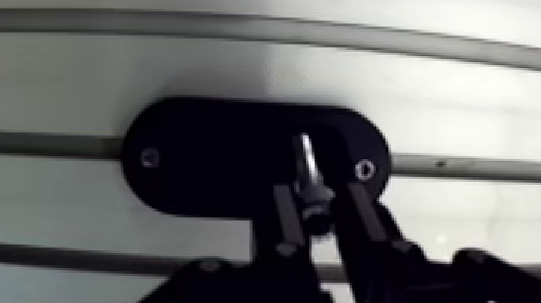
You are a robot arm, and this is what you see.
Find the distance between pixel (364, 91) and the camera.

~22.7 cm.

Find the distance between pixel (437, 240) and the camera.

~24.7 cm.

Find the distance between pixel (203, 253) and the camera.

~23.8 cm.

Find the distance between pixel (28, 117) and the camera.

~21.6 cm.

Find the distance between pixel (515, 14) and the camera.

~22.4 cm.

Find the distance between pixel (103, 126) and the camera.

~22.0 cm.

